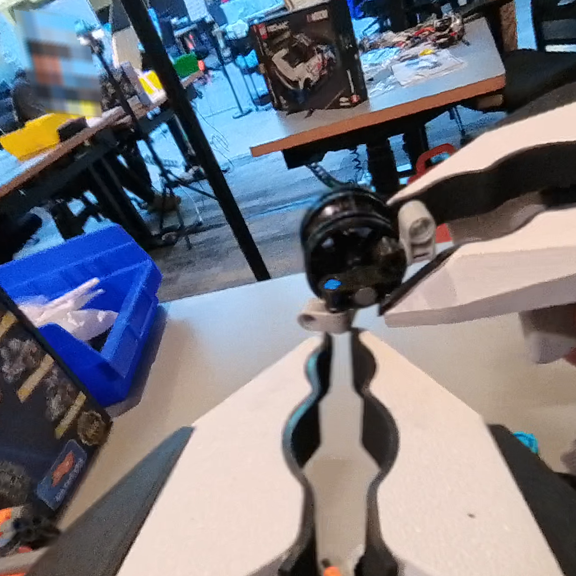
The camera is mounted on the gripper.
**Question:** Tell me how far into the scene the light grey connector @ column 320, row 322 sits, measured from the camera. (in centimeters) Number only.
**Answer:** 13.5

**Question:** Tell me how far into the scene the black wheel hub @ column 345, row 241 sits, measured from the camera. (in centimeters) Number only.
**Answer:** 13.1

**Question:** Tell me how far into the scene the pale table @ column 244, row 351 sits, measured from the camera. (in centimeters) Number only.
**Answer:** 46.8

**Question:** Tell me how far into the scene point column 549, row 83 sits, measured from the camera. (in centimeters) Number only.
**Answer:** 171.4

